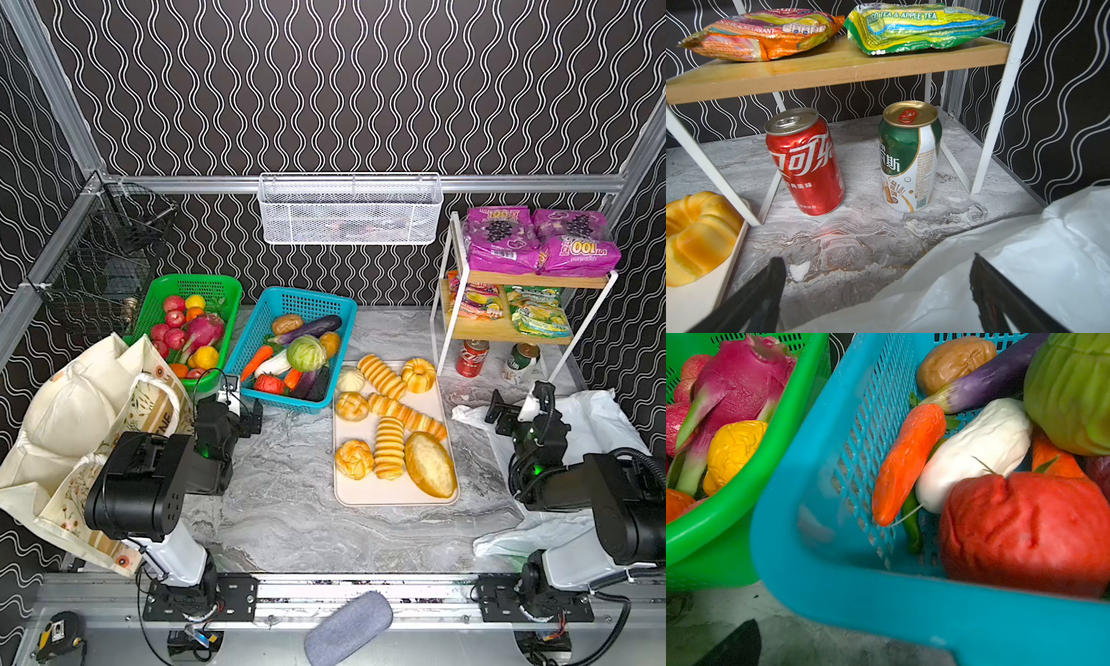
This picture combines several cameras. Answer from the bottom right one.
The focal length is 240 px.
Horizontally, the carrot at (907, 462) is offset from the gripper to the right.
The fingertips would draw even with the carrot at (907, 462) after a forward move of 3.2 in.
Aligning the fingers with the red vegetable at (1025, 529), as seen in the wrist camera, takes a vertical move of 1.3 in up.
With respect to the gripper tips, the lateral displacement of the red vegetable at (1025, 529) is 2.3 in to the right.
